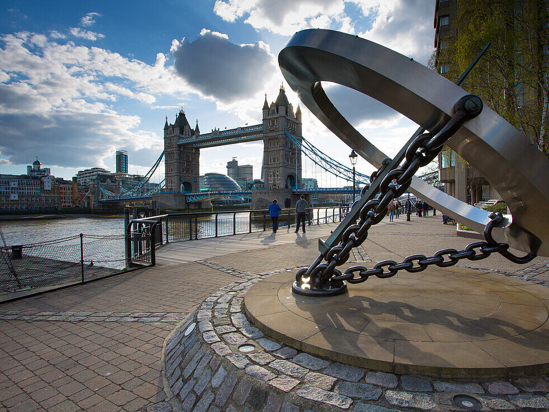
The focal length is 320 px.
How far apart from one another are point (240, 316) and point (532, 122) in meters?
14.2

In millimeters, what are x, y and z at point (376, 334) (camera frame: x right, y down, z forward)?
(870, 1093, 2660)

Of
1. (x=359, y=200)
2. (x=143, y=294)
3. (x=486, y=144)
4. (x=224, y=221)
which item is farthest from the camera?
(x=224, y=221)

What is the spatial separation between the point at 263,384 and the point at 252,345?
59 centimetres

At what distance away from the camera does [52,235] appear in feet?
79.1

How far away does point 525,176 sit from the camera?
266cm

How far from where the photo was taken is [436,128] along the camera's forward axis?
3.13m

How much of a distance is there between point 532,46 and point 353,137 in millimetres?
12848

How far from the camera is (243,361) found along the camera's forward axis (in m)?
2.46

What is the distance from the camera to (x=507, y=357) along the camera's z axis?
7.27ft

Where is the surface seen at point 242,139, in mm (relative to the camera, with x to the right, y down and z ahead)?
(-7599, -15819, 75363)

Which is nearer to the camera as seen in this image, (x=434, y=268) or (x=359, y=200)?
(x=359, y=200)

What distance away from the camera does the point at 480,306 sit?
3.30m

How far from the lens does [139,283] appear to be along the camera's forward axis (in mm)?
5973

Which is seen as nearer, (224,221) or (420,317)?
(420,317)

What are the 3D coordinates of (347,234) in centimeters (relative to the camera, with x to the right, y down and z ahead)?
(78, 31, 335)

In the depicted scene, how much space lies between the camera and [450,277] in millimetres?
4637

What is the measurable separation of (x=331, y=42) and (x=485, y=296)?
3.36 m

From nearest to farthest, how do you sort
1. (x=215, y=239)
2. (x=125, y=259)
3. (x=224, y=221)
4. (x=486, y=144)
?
(x=486, y=144), (x=125, y=259), (x=215, y=239), (x=224, y=221)

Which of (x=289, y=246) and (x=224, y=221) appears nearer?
(x=289, y=246)

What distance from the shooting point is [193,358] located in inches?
108

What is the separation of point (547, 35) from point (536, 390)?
19.0 metres

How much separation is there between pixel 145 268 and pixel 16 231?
1185 inches
